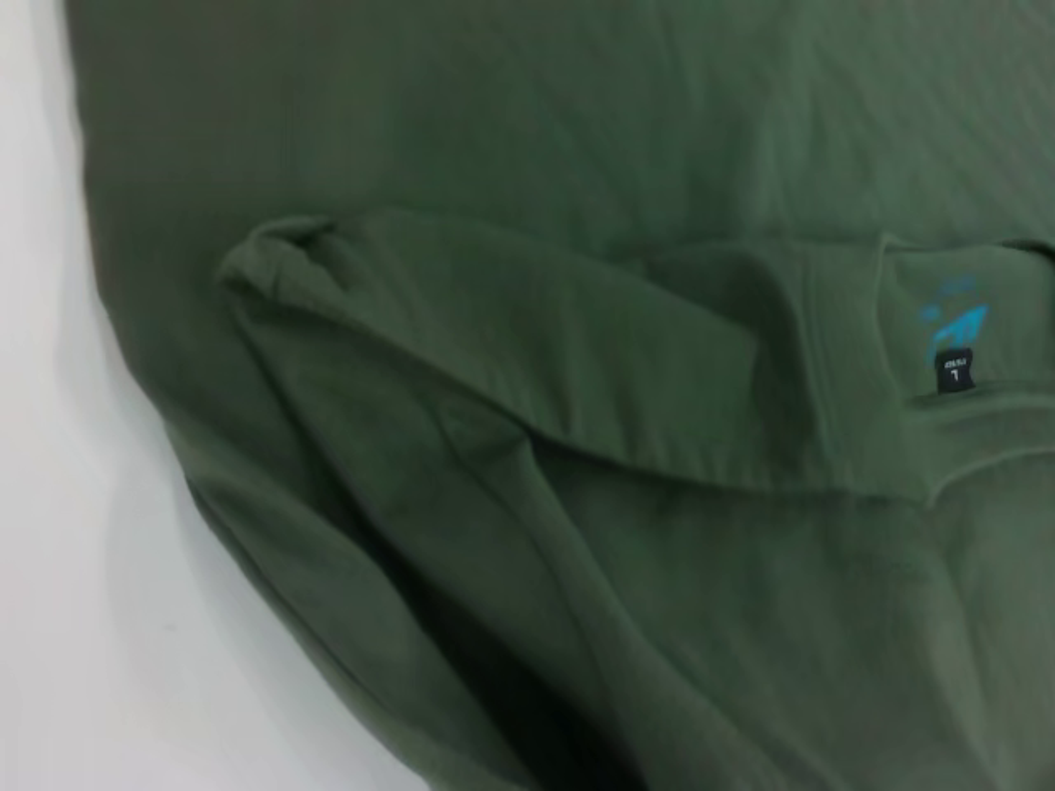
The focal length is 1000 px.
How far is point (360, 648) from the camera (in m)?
0.22
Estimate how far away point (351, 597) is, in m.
0.22
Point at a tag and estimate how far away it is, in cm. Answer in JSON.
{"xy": [953, 361], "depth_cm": 35.9}
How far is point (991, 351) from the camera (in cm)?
36.8
